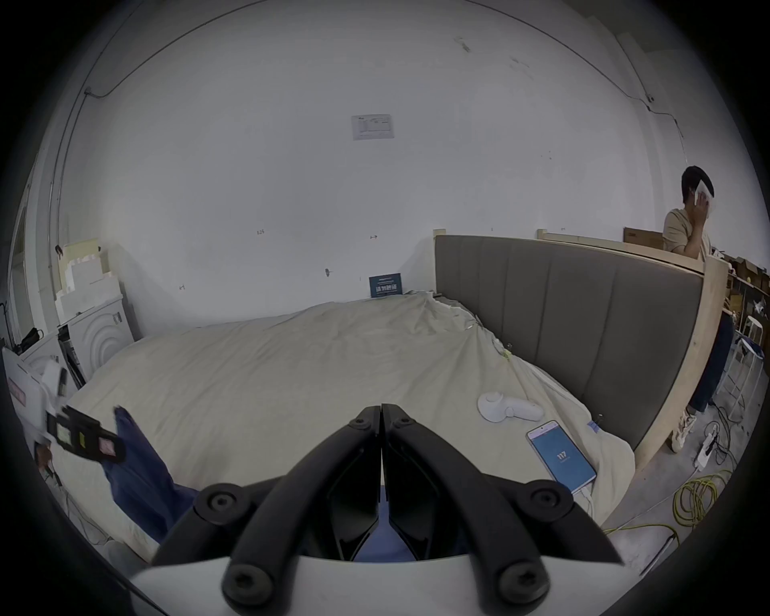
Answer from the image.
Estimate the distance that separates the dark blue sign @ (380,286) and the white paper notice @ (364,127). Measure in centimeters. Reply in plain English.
approx 89.8 centimetres
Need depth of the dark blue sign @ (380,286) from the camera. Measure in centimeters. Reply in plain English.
The camera is 125.0 centimetres from the dark blue sign @ (380,286).
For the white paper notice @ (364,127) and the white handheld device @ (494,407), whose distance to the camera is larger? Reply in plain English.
The more distant is the white paper notice.
